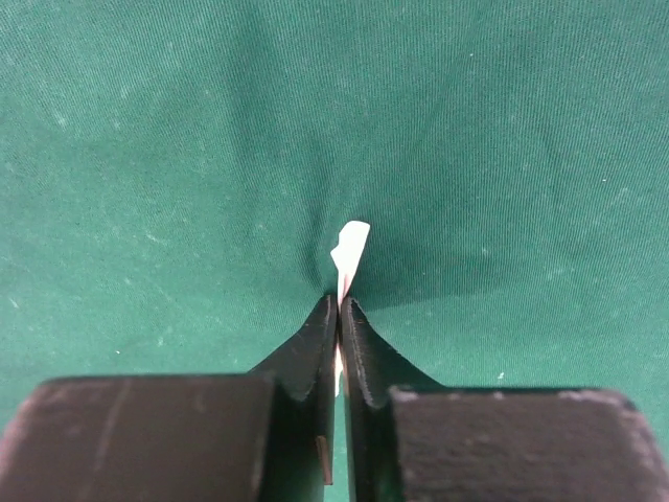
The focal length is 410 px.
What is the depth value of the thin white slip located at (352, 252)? approx. 13.5cm
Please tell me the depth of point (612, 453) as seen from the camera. approx. 3.0cm
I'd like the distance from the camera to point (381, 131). approx. 11.1cm
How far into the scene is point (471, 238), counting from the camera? approx. 13.0cm
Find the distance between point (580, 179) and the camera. approx. 11.7cm
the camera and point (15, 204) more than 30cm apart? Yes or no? no
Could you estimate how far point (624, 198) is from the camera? approx. 12.0cm
